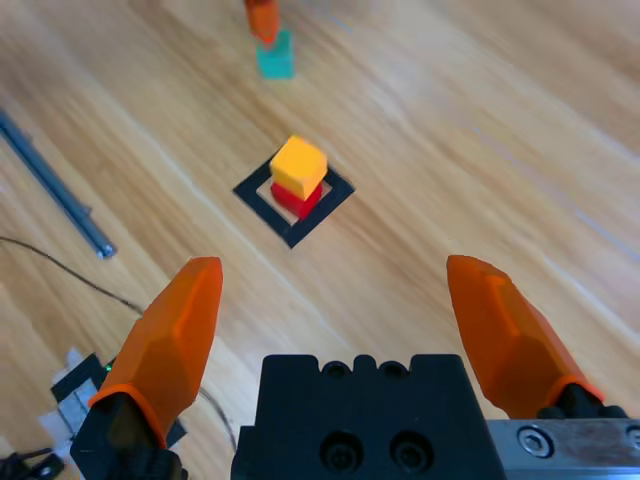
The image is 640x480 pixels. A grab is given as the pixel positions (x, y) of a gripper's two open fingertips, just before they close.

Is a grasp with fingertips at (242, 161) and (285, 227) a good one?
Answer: No

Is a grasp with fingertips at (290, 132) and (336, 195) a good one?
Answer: Yes

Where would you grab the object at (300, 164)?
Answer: [[265, 181], [335, 174]]

